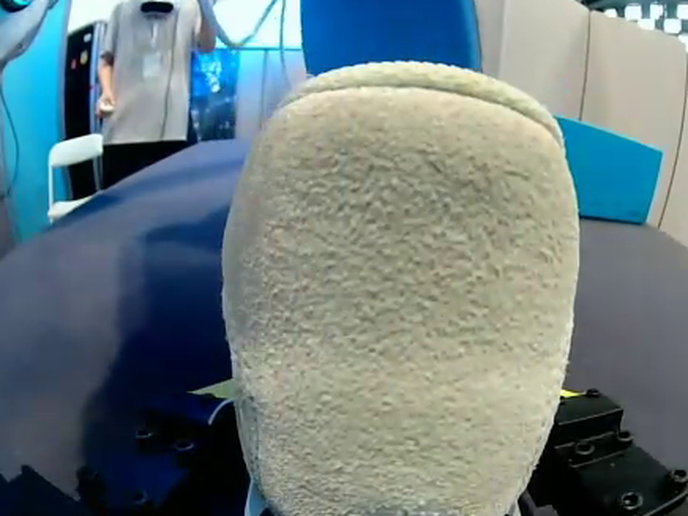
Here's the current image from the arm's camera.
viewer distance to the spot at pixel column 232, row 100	76.9 in
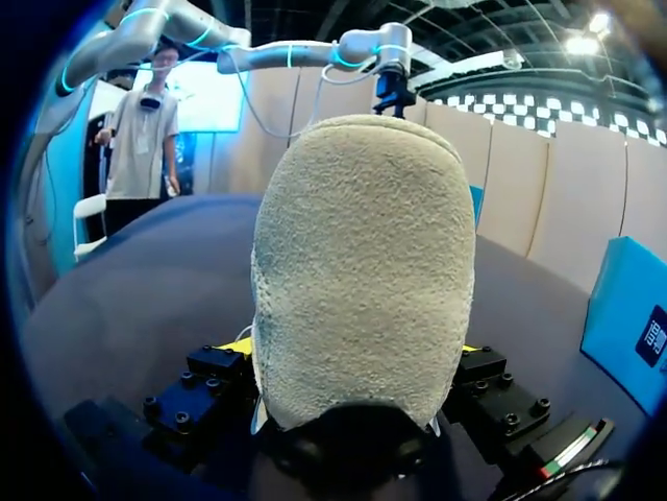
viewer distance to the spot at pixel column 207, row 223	14.9 in
